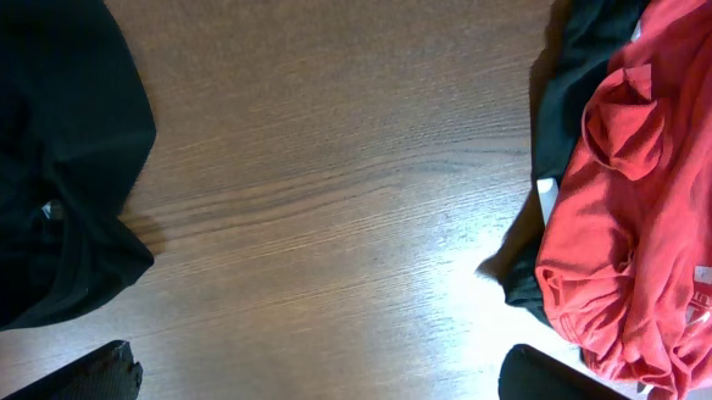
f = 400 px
(1) How far ahead, along the approach direction, is the black garment at (x=44, y=132) from the gripper fingers? [millimeters] Roughly is fine.
Solution: around 188 mm
(2) How much lateral travel brings the tool tip in line with the black garment at (x=44, y=132)? [millimeters] Roughly is fine.
Solution: left 183 mm
(3) Should the arm shift up or down, in the image from its camera, to be aimed at the black garment at (x=44, y=132)?
Solution: up
